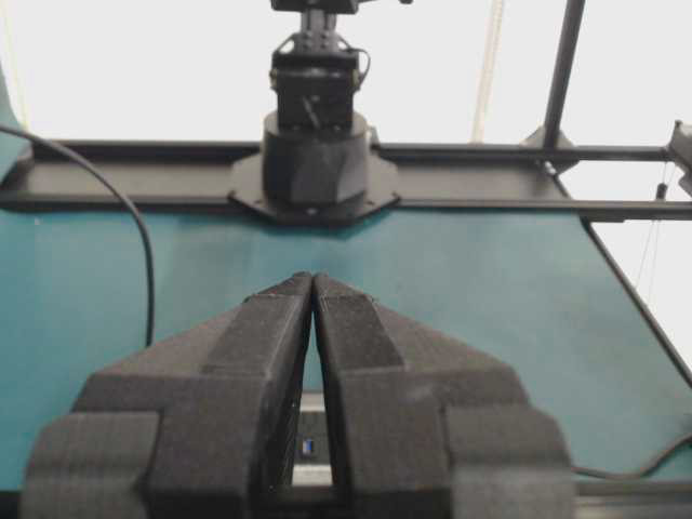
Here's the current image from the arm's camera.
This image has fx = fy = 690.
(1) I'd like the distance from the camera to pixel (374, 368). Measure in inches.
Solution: 2.8in
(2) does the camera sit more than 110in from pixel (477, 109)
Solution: no
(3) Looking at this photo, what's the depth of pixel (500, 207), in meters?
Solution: 0.799m
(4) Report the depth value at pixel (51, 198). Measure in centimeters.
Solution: 77.6cm
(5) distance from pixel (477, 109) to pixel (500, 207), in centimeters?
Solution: 37.3cm
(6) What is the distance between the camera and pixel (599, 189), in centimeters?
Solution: 86.9cm
